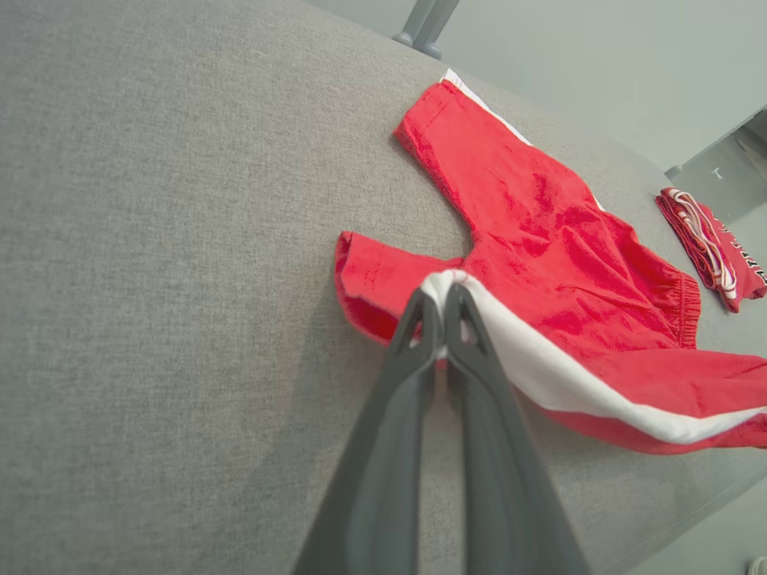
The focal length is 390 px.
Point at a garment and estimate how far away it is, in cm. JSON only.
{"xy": [733, 274], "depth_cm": 49.3}
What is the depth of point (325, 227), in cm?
22.1
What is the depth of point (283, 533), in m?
0.155
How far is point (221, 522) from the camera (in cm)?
14.5
